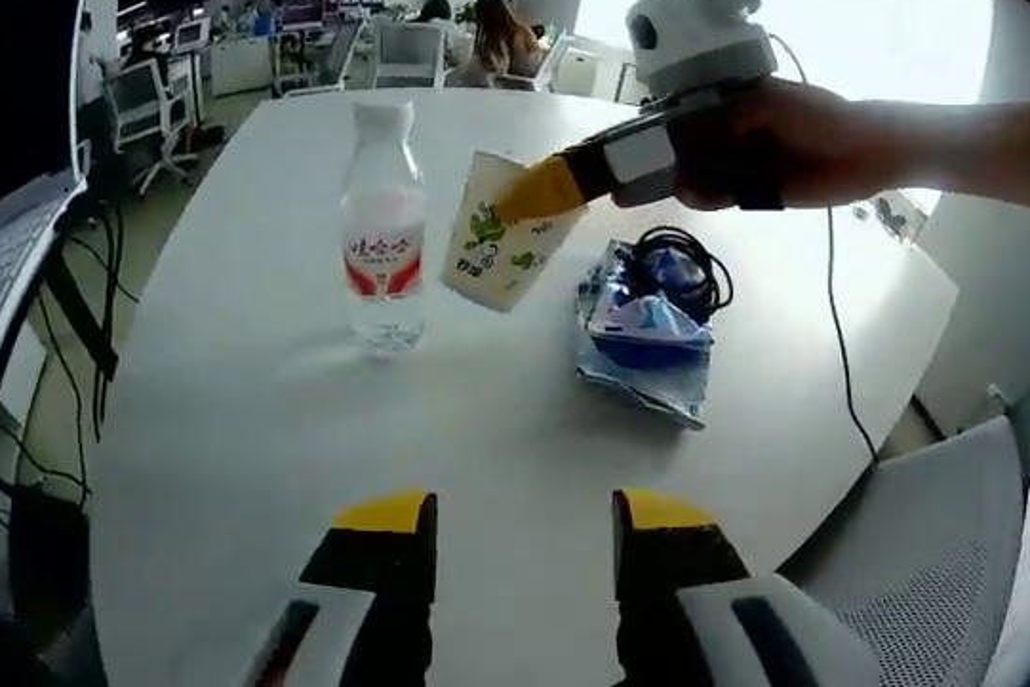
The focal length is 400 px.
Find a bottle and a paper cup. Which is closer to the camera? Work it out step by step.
Bottle: pixel (385, 187), depth ≈ 19.3 cm
Paper cup: pixel (495, 259), depth ≈ 21.9 cm
Compare the depths: 19.3 < 21.9
Closer: bottle
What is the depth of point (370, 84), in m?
2.103
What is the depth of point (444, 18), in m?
2.032
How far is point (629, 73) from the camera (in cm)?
272.3
